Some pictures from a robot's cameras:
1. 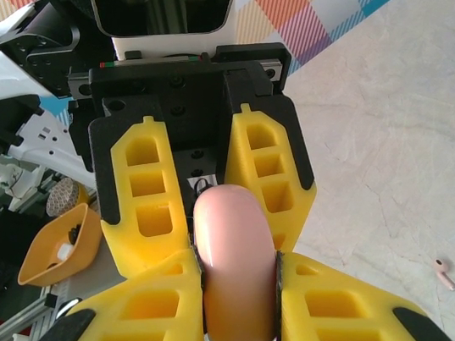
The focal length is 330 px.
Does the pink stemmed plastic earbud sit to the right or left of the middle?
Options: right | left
right
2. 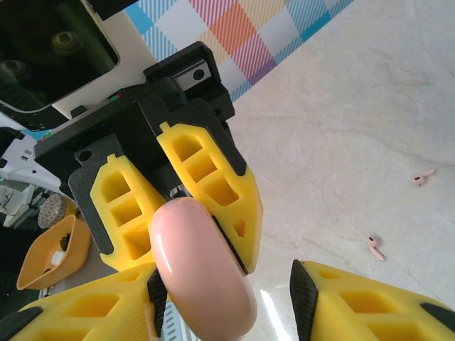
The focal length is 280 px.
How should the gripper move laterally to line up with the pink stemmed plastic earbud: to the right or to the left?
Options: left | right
right
